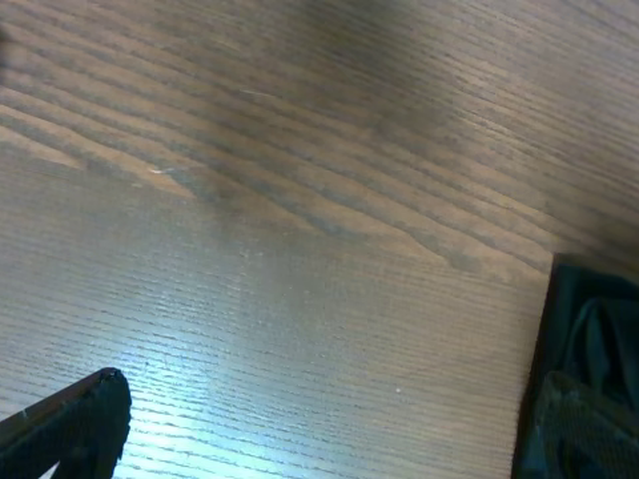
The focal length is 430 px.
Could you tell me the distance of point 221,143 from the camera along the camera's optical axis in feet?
0.820

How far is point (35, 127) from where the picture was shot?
0.765ft

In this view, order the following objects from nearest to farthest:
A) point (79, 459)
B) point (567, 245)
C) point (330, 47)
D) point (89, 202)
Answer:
point (79, 459) < point (89, 202) < point (330, 47) < point (567, 245)

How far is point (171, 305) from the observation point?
0.245 meters

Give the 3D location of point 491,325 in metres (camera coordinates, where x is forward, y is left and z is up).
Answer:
(0.279, -0.113, -0.056)

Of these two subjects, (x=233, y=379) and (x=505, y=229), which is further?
(x=505, y=229)

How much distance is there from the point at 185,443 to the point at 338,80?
9.08 inches

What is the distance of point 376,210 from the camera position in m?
0.266

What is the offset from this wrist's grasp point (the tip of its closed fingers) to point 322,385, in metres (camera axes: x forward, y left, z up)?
(0.164, -0.001, -0.054)

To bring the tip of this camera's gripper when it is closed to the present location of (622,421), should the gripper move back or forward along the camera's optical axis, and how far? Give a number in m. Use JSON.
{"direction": "back", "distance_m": 0.026}

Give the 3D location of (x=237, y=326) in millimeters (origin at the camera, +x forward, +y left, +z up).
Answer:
(251, 47, -50)

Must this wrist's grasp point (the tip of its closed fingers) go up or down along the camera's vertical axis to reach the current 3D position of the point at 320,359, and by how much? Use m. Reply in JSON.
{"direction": "down", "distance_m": 0.038}

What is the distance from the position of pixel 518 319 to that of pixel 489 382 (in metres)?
0.045

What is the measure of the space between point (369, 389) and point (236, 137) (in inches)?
6.72

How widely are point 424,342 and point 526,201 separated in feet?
0.381

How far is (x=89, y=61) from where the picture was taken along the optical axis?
0.238 meters

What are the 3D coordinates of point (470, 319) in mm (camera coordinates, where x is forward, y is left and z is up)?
(277, -98, -52)

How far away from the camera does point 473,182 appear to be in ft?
0.910

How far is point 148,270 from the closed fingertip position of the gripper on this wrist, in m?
0.177

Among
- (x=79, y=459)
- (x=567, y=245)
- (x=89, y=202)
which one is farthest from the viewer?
(x=567, y=245)

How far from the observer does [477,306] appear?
0.910 ft

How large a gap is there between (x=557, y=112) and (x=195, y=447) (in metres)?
0.313

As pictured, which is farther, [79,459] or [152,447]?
[152,447]

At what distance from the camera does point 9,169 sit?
23.1cm

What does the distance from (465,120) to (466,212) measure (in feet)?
0.195

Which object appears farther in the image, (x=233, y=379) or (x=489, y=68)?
(x=489, y=68)

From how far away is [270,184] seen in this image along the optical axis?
0.255 metres
